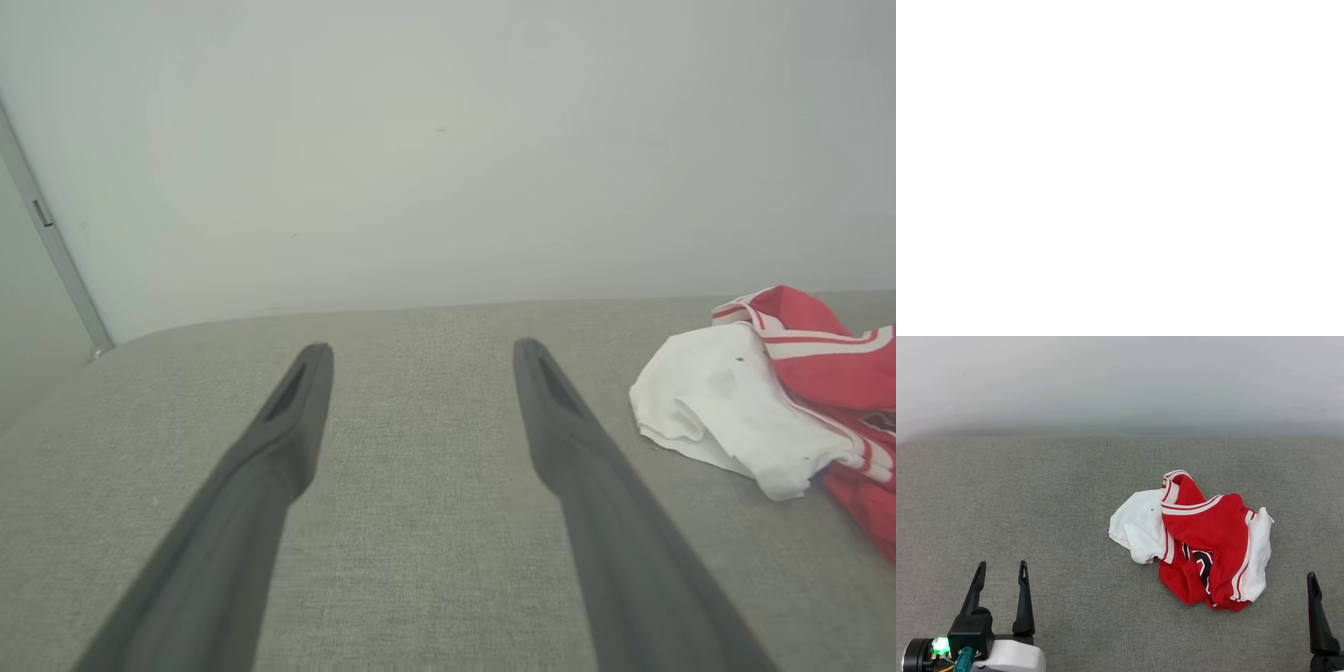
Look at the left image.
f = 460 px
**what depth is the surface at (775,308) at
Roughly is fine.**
0.32 meters.

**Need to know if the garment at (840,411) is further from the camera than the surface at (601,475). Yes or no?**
Yes.

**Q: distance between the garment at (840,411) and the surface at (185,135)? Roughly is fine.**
0.70 meters.

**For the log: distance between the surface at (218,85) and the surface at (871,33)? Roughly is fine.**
0.77 meters.

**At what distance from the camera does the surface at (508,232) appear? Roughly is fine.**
0.61 meters.

